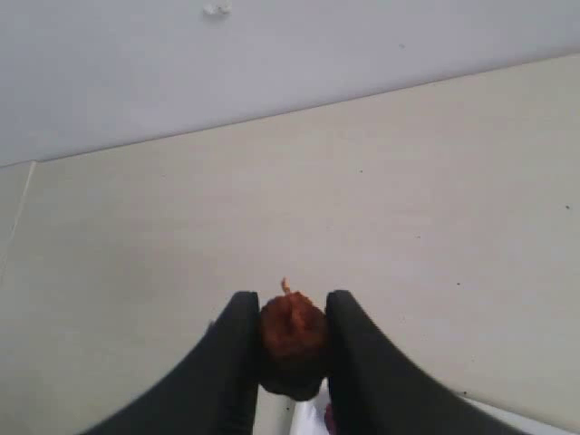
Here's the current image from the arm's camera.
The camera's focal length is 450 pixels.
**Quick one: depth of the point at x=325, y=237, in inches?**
About 13.1 in.

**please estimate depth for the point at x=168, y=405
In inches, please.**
About 2.7 in.

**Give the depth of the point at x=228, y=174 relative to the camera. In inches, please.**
About 16.5 in.

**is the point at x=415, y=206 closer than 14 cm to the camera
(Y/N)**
N.

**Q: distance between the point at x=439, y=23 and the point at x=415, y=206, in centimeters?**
About 11.3 cm.

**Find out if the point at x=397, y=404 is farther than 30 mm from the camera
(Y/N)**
Y.

